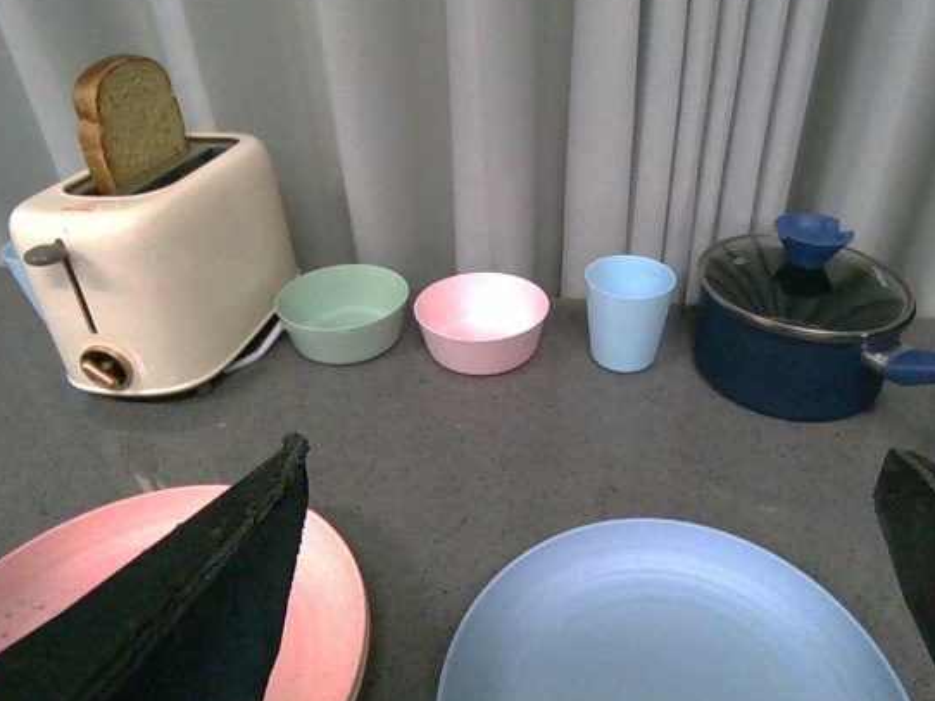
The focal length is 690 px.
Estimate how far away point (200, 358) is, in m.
0.541
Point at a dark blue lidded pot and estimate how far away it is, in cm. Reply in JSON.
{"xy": [804, 323], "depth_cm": 50.1}
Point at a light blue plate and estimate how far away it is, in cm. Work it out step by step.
Pixel: (670, 627)
Opposite edges: (463, 618), (854, 618)
Apparent span = 854 - 463 = 391 px
Real span ~ 20.6 cm
Distance from the camera = focal length * real span / apparent span = 690 * 20.6 / 391 = 36.4 cm
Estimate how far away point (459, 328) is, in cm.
63.6
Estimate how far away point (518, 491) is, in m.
0.472
